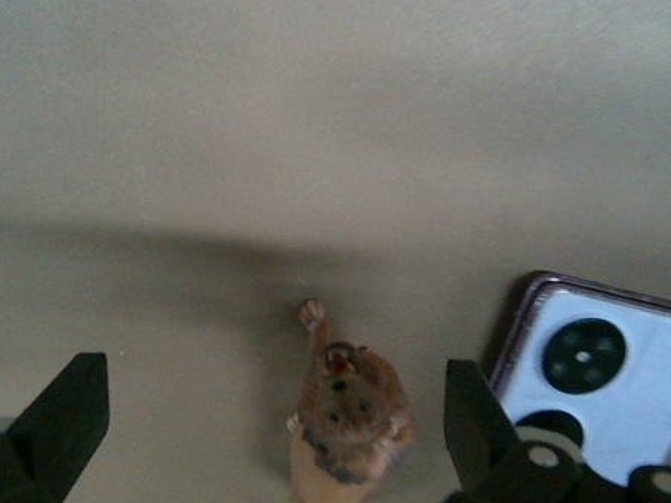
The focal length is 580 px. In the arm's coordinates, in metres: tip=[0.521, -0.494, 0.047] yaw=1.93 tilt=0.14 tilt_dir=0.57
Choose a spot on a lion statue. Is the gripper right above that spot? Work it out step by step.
Lion statue: pixel (342, 428)
Spot straight below the gripper: (282, 312)
Gap right in the picture ≈ 0.018 m
Gap up in the picture ≈ -0.003 m
Picture right, in the arm's axes = (cos(yaw), sin(yaw)) = (cos(1.93), sin(1.93)) = (-0.352, 0.936)
Picture up, in the arm's axes = (-sin(yaw), cos(yaw)) = (-0.936, -0.352)
Move = gap right × picture right + gap up × picture up = 0.018 × (-0.352, 0.936) + (-0.003) × (-0.936, -0.352) = (-0.004, 0.018) m
Goal = tip + move = (0.521, -0.494) + (-0.004, 0.018) = (0.517, -0.476) m
Length of the move = √((-0.004)² + 0.018²) = 0.018 m
Lined up (within 0.02 m)? 0.018 < 0.02, so yes
